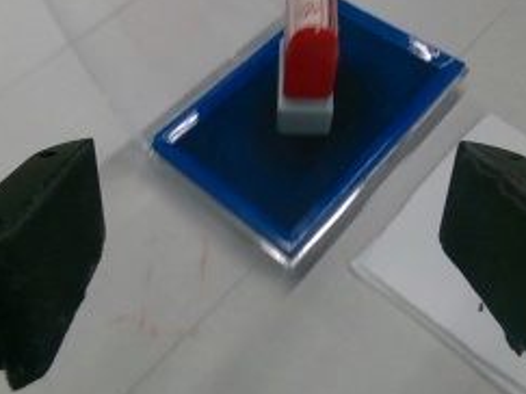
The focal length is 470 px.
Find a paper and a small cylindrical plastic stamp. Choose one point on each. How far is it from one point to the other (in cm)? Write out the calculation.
Paper: at (403, 265), depth ≈ 19.2 cm
Small cylindrical plastic stamp: at (308, 66), depth ≈ 18.2 cm
Offset across the image ≈ 8.9 cm
Depth offset = 19.2 − 18.2 = 1.0 cm
Distance = √(offset across the image² + depth offset²) = √(8.9² + 1.0²) = 9.0 cm
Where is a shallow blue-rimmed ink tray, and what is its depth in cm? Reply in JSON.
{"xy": [284, 182], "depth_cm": 19.9}
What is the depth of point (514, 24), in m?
0.26
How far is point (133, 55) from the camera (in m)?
0.26
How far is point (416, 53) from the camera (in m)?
0.23
